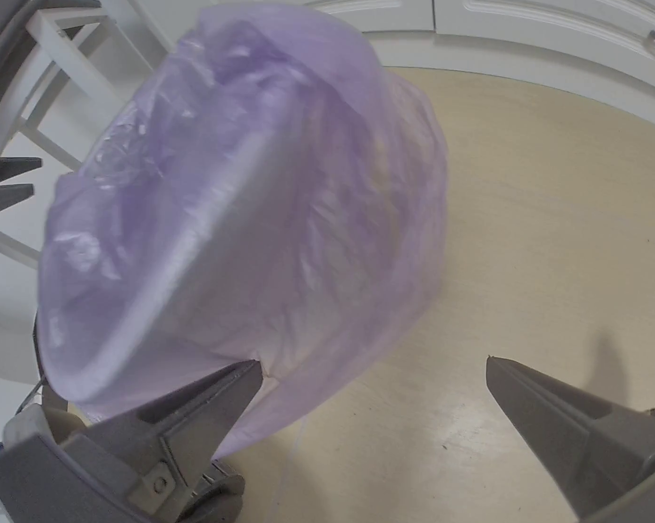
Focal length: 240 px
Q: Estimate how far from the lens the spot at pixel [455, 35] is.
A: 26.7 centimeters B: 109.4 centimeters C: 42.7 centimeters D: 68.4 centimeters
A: A: 26.7 centimeters
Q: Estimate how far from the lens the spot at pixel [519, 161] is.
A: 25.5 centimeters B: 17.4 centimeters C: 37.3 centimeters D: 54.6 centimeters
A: A: 25.5 centimeters
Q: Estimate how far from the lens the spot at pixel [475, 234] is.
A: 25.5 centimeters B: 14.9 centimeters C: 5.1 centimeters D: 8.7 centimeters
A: A: 25.5 centimeters
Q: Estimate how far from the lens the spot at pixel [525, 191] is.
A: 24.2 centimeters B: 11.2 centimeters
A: A: 24.2 centimeters
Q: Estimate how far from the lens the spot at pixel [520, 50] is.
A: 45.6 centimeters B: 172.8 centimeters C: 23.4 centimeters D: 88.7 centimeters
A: C: 23.4 centimeters
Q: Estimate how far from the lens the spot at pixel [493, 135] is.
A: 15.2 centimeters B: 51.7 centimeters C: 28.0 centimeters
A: C: 28.0 centimeters
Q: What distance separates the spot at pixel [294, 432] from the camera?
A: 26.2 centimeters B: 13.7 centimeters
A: A: 26.2 centimeters
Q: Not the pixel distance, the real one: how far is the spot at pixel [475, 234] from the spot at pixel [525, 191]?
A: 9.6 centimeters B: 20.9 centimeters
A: A: 9.6 centimeters
